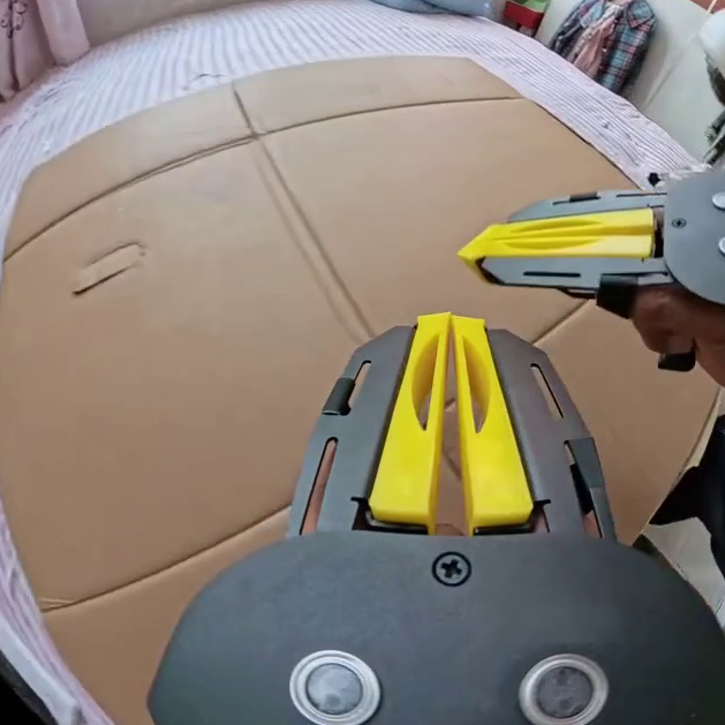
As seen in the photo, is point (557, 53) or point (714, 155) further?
point (557, 53)

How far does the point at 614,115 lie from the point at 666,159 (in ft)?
0.94

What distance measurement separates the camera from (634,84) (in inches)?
40.65

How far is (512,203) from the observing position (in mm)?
432

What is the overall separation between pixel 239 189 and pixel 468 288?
13.95 inches

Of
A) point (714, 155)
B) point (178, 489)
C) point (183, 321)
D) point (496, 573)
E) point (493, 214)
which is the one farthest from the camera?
point (714, 155)

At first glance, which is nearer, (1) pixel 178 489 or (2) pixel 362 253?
(1) pixel 178 489

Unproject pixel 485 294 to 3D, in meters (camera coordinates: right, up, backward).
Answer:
(0.149, 0.082, -0.368)

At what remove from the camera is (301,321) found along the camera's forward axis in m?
0.35

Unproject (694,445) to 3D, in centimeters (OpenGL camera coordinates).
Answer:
(46.9, -14.7, -30.1)

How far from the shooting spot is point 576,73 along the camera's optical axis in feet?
2.77

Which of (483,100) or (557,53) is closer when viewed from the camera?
(483,100)

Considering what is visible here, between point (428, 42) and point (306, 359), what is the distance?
1230mm

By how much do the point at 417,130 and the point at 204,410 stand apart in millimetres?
565

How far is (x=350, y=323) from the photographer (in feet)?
1.15

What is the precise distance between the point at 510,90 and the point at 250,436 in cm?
100.6

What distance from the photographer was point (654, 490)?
282mm

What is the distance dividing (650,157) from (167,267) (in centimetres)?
127.7

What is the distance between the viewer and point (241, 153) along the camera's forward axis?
17.72 inches

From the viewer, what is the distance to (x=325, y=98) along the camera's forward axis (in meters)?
0.53

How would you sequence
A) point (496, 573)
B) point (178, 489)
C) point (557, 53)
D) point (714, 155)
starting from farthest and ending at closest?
1. point (557, 53)
2. point (714, 155)
3. point (178, 489)
4. point (496, 573)

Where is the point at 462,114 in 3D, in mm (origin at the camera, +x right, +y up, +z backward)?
(189, 527, -537)

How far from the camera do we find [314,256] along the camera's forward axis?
0.38 meters
